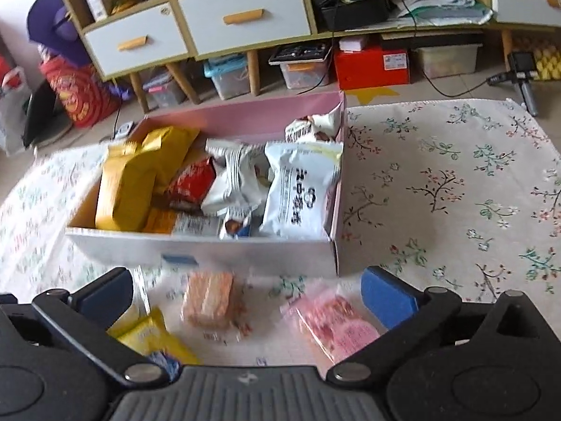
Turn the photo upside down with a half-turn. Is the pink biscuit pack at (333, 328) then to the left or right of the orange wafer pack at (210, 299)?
Left.
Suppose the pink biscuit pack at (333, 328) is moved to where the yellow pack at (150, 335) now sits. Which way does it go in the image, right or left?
Left.
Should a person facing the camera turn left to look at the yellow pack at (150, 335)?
No.
